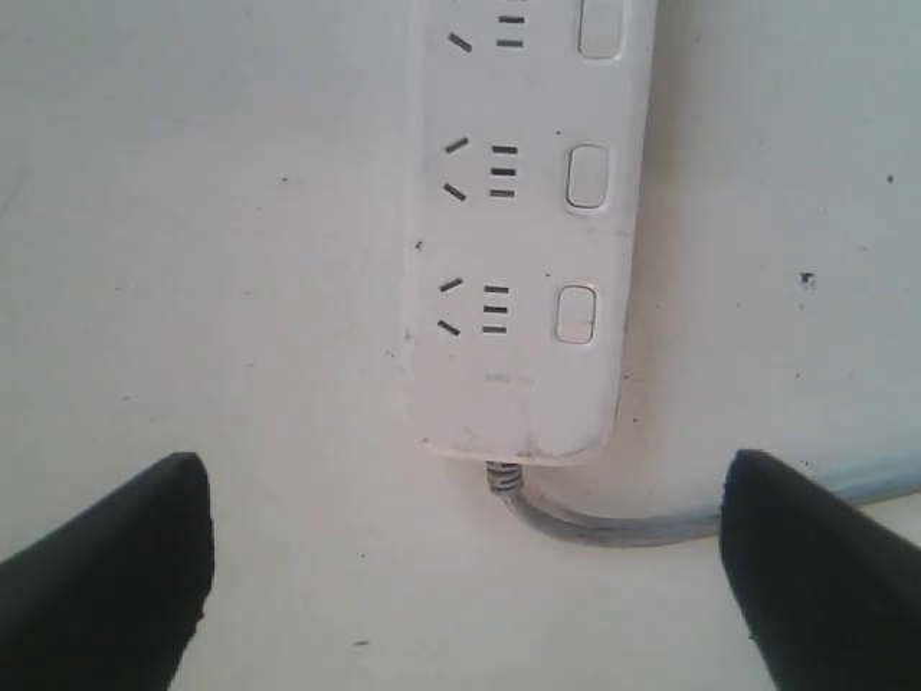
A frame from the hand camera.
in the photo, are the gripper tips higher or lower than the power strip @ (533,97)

The gripper tips are lower in the photo.

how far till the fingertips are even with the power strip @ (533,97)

Projected onto the approach axis, the distance from the fingertips to the power strip @ (533,97) comes to 4.5 inches.

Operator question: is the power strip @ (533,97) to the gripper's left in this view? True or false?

false

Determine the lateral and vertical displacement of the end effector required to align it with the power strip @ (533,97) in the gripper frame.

To center the power strip @ (533,97) on the tool axis, the gripper moves 0.8 inches right and 2.3 inches up.

